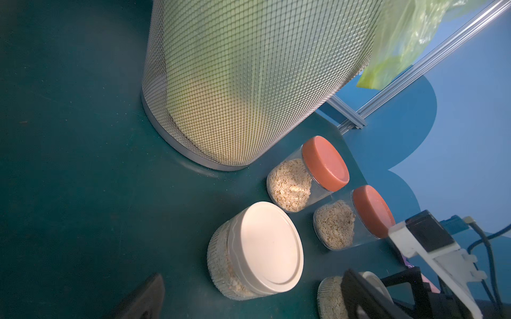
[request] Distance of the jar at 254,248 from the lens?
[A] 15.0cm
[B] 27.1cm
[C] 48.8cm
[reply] A
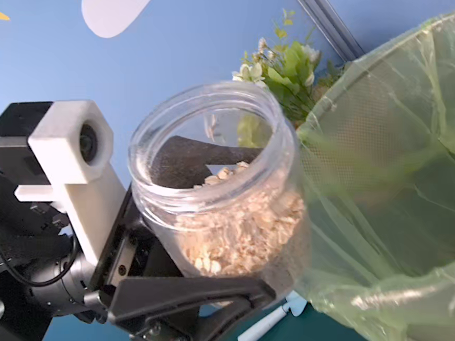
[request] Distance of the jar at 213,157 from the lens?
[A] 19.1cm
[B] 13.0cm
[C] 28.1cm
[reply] A
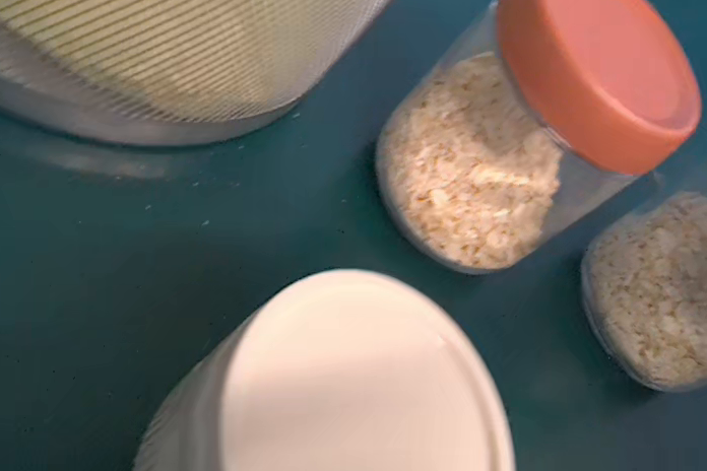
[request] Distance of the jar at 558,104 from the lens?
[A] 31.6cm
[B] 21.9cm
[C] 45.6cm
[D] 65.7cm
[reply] B
